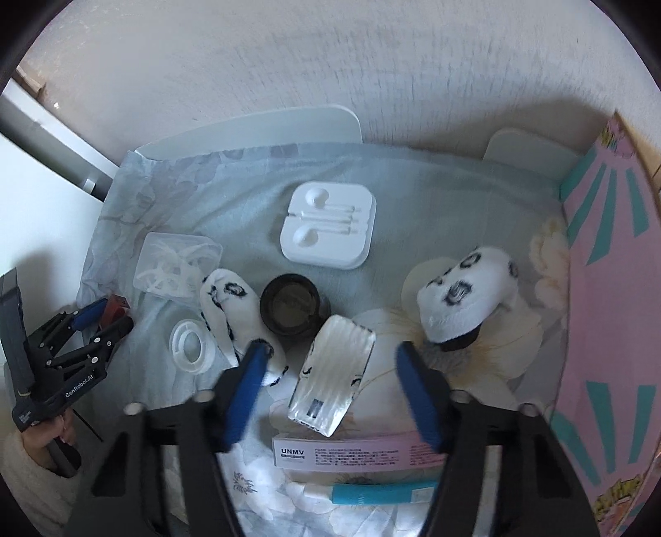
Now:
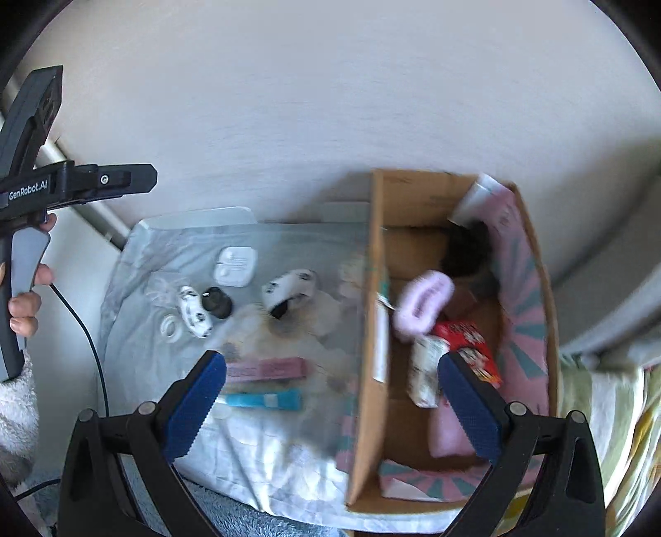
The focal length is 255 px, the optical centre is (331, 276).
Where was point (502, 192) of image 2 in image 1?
out of view
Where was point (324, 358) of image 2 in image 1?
hidden
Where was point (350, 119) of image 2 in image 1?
out of view
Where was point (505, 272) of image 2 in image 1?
out of view
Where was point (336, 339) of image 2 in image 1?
[536, 383]
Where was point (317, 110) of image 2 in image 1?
out of view
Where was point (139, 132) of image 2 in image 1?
out of view
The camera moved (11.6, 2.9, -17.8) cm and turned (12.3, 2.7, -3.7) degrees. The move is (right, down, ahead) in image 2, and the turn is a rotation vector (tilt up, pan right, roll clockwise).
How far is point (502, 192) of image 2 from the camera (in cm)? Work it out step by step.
In image 1: out of view, so can't triangulate
Depth by eye ~ 22.7 cm
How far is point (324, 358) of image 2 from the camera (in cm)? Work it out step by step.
In image 1: hidden, so can't triangulate
Depth by eye ~ 27.0 cm
